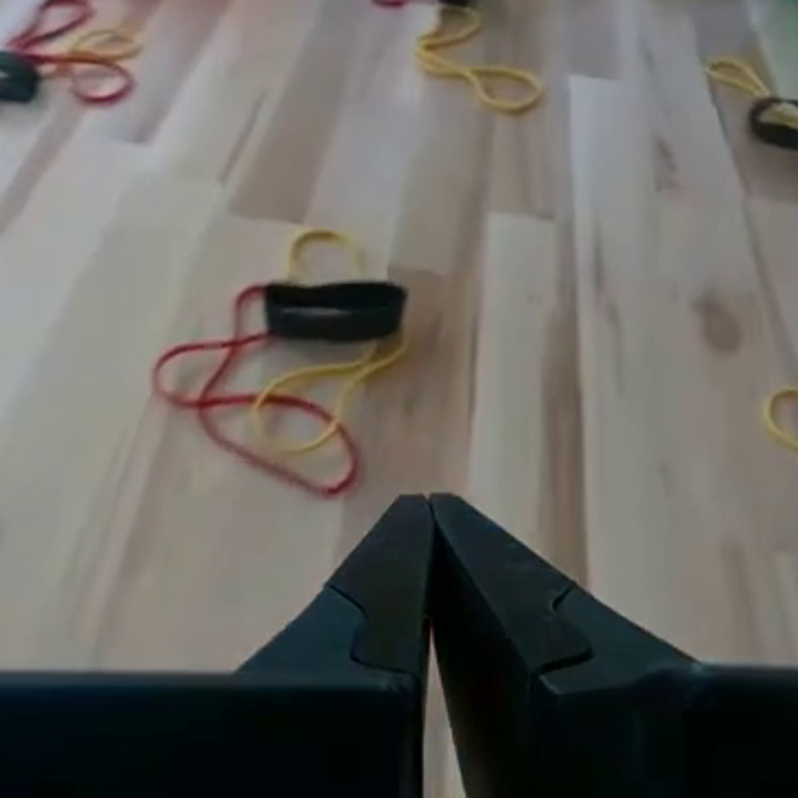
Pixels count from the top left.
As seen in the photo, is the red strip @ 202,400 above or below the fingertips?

Above

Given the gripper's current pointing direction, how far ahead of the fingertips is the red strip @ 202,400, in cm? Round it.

~17cm

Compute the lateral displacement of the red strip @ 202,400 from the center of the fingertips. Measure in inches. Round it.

Left 3in

